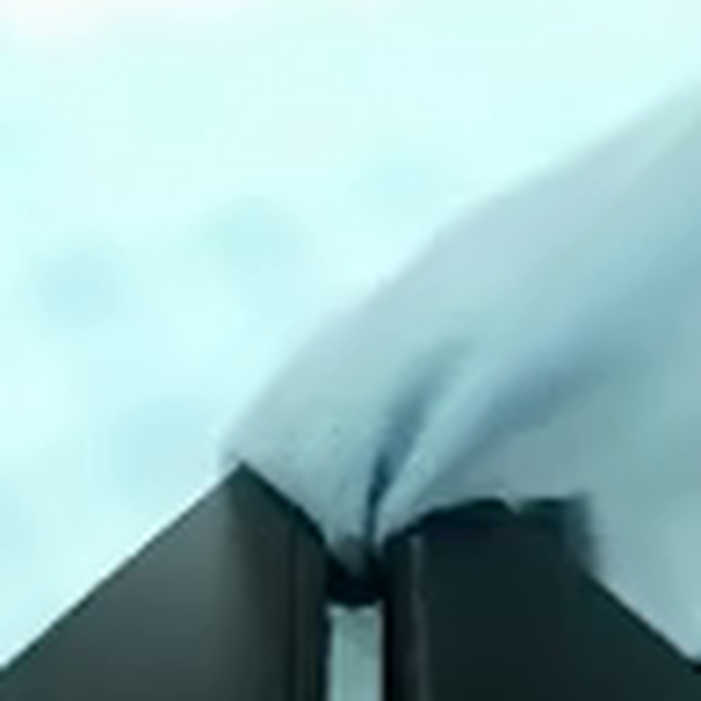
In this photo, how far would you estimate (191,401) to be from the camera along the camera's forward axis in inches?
26.77

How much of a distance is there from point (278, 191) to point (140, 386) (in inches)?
4.45

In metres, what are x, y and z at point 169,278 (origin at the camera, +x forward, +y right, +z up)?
(0.705, -0.073, 0.029)

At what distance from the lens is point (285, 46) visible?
2.550 feet

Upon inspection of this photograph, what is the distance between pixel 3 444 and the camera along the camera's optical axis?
2.144 ft

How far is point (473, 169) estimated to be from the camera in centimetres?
76.5

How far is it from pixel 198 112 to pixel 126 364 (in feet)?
0.428

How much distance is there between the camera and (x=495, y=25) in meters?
0.810

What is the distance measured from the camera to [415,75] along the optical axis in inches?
30.88

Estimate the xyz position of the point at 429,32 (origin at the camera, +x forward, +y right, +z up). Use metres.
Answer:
(0.800, 0.037, 0.148)

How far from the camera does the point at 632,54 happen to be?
2.691ft

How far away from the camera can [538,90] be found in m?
0.796

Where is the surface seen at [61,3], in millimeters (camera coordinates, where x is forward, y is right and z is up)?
(763, -128, 154)

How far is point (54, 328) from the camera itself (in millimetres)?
682
